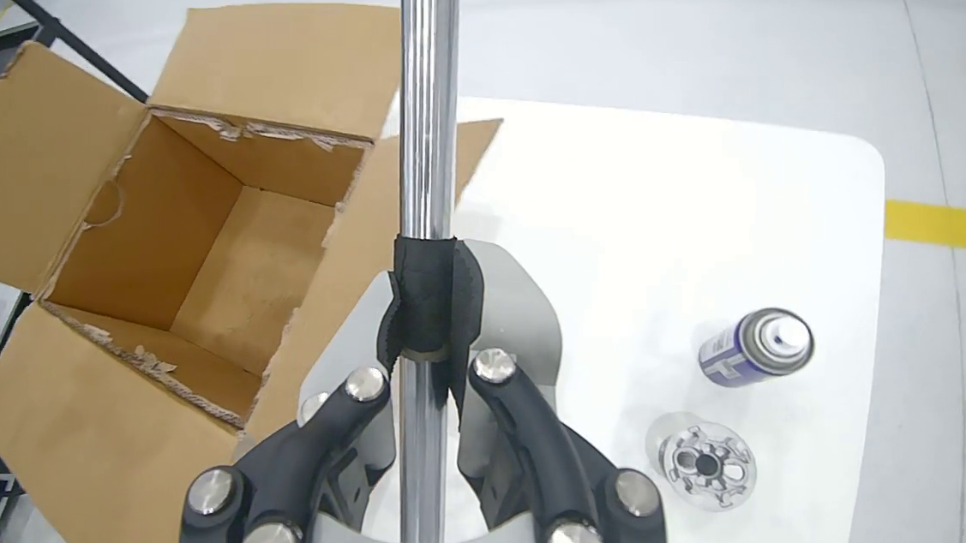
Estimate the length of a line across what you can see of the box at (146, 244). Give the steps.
Actual size ≈ 47.2 cm
Edges: (5, 460), (305, 5)
Size in the image = √((305 − 5)² + (460 − 5)²) = 545 px
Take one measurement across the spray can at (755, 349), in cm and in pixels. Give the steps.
Actual size ≈ 4.3 cm
Edges: (747, 314), (763, 380)
Size in the image = √((763 − 747)² + (380 − 314)²) = 68 px
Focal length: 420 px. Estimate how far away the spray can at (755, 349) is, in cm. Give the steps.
Depth = focal length × actual size / size in the image = 420 × 4.3 / 68 = 26.6 cm
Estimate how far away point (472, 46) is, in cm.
132.5
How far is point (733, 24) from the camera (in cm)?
106.9
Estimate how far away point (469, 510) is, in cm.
36.6
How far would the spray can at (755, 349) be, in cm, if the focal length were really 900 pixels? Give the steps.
Depth = focal length × actual size / size in the image = 900 × 4.3 / 68 = 56.9 cm
